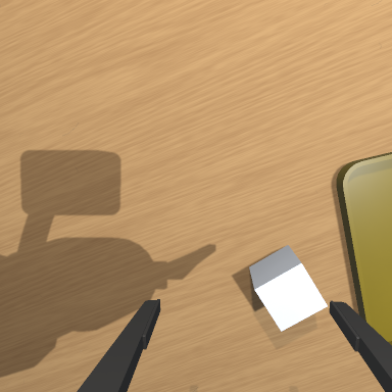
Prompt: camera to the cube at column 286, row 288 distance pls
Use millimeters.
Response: Roughly 190 millimeters from the viewpoint.

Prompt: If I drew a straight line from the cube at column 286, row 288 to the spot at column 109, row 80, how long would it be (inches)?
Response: 8.4 inches or so.

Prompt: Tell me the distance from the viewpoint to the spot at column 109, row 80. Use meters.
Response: Looks like 0.219 meters.

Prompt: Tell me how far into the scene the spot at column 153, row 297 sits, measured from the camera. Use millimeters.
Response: It's roughly 244 millimeters from the lens.

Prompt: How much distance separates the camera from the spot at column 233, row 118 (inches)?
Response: The camera is 8.4 inches from the spot at column 233, row 118.

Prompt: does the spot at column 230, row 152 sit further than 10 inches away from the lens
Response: Nope.

